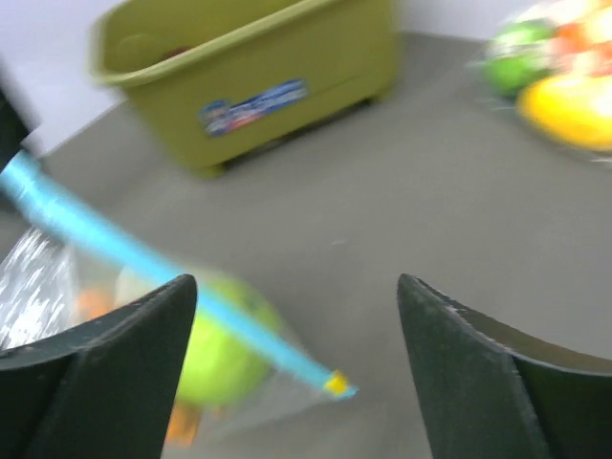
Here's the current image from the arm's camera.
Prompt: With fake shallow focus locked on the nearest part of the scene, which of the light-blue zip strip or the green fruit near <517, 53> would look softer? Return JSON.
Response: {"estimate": "the green fruit"}

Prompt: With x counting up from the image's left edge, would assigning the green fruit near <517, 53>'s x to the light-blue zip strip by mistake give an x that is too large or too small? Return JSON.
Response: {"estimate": "too large"}

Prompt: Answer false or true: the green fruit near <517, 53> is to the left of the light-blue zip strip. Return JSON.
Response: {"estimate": "false"}

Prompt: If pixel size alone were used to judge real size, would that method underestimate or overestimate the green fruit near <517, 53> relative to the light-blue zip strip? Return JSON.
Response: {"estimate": "underestimate"}

